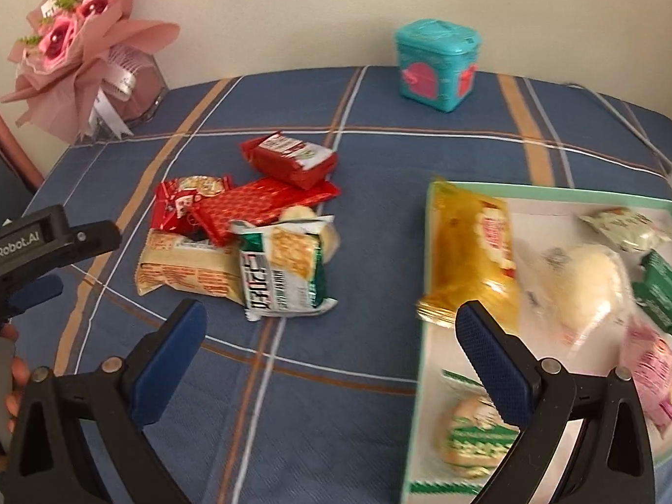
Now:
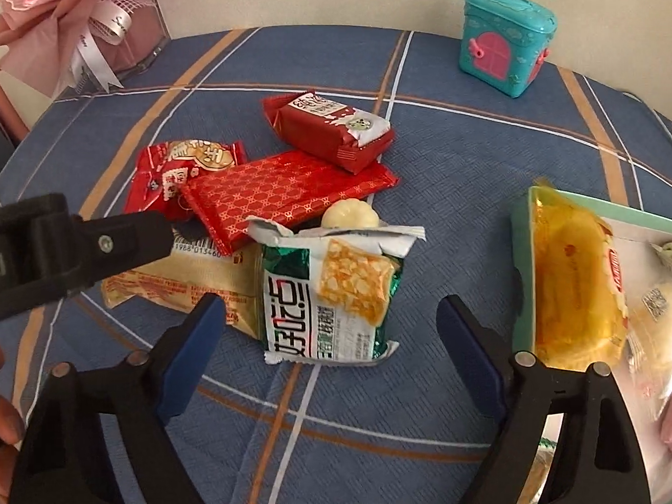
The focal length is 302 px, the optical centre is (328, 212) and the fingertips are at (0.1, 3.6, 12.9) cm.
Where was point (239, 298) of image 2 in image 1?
[230, 277]
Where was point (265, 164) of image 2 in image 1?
[245, 189]
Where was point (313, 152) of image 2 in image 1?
[278, 177]
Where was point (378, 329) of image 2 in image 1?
[310, 283]
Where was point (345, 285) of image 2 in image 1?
[286, 254]
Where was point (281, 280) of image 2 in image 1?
[249, 254]
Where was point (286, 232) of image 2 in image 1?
[250, 226]
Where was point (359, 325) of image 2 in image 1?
[298, 281]
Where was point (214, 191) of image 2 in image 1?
[210, 209]
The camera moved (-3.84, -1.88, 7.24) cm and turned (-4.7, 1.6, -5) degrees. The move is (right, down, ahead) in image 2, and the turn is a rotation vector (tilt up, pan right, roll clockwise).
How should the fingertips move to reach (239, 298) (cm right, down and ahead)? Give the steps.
Same point in image 1: (230, 277)
Lens distortion: small
With the camera's turn undone = (230, 277) rotated by (4.7, -1.6, 5) degrees = (218, 243)
Parallax in y = 243 − 298 = -55 px
Pixels from centre = 243 − 212 = 31 px
Depth = (focal length × move down − pixels from centre × move ahead) ÷ parallax = (302 × (-1.88) − 31 × 7.24) ÷ (-55) = (-567.76 − 224.44) ÷ (-55) = -792.2 ÷ (-55) = 14.4 cm
Right of the camera ≈ -4.5 cm
Down from the camera ≈ 4.4 cm
From the fingertips = (right, down, depth) − fingertips = (-4.5, 4.4, 14.4) − (0.1, 3.6, 12.9) = (-4.6, 0.8, 1.5) cm
Between the fingers? maybe
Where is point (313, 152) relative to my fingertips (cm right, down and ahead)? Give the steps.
Same point in image 1: (278, 177)
Lens distortion: small
With the camera's turn undone = (278, 177) rotated by (4.7, -1.6, 5) degrees = (273, 147)
Parallax in x = 273 − 313 = -40 px
Pixels from centre = 273 − 328 = -55 px
Depth = (focal length × move right − pixels from centre × move ahead) ÷ parallax = (302 × (-3.84) − (-55) × 7.24) ÷ (-40) = (-1159.68 − (-398.2)) ÷ (-40) = -761.48 ÷ (-40) = 19.0 cm
Right of the camera = (x − centre x) × depth ÷ focal length = (313 − 328) × 19.0 ÷ 302 = -0.9 cm
Down from the camera = (y − centre y) × depth ÷ focal length = (152 − 212) × 19.0 ÷ 302 = -3.8 cm
From the fingertips = (right, down, depth) − fingertips = (-0.9, -3.8, 19.0) − (0.1, 3.6, 12.9) = (-1.0, -7.4, 6.1) cm
Between the fingers? no
